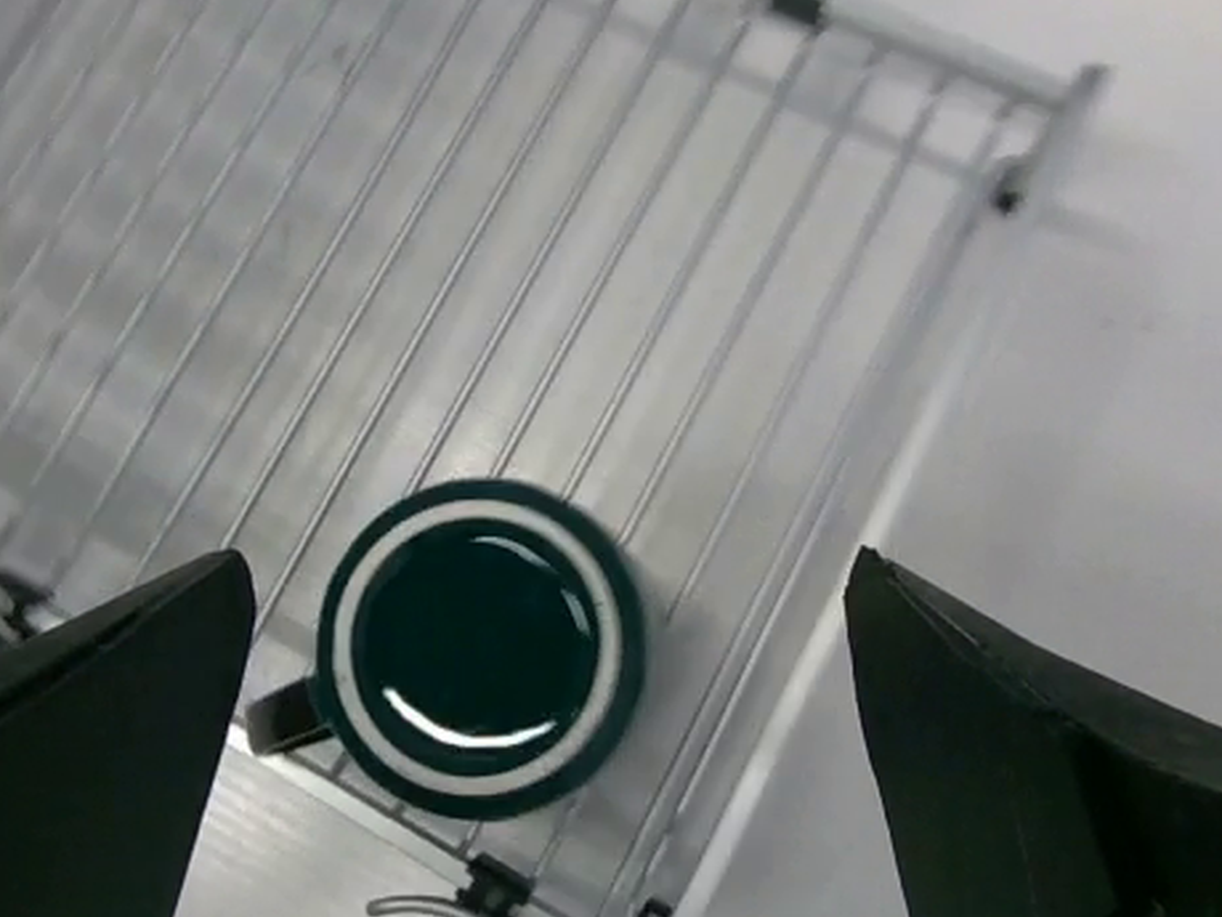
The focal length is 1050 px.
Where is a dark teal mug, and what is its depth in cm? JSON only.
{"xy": [474, 676], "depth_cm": 24.9}
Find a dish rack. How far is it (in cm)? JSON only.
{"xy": [203, 184], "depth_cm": 42.2}
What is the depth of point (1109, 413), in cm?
37.6
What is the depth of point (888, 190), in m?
0.394
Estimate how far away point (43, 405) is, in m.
0.410
